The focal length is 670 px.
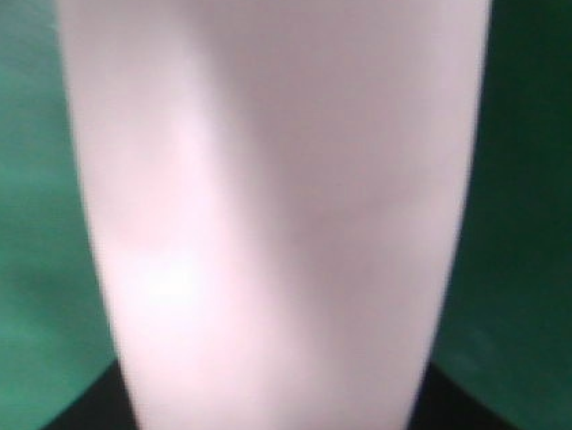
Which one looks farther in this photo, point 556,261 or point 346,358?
point 556,261

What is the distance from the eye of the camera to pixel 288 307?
0.227ft

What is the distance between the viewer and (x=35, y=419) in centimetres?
18.0

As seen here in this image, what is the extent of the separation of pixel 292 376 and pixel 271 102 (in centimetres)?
3.0

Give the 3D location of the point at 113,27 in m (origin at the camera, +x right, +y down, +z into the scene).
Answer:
(-0.017, -0.018, 0.062)

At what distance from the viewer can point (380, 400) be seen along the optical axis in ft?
0.267

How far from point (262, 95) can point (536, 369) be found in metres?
0.146

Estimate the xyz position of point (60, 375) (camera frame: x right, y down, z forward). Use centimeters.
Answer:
(-5.8, 4.1, 17.3)

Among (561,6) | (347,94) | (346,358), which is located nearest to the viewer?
(347,94)

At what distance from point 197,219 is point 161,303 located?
13 millimetres

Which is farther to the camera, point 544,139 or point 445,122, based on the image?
point 544,139

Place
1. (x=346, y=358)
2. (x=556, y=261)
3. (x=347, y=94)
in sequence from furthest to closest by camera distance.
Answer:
(x=556, y=261)
(x=346, y=358)
(x=347, y=94)

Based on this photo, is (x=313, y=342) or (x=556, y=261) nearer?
(x=313, y=342)

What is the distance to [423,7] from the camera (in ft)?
0.201

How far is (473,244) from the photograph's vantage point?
0.500 ft

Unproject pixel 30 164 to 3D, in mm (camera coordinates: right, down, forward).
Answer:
(-56, -11, 145)

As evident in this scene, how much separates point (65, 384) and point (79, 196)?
0.182 feet

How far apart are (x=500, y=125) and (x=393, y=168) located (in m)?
0.089

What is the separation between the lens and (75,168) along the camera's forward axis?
14.5 centimetres

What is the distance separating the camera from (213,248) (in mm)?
67

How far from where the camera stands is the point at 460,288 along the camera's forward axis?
0.149 meters

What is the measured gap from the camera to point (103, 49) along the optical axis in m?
0.064
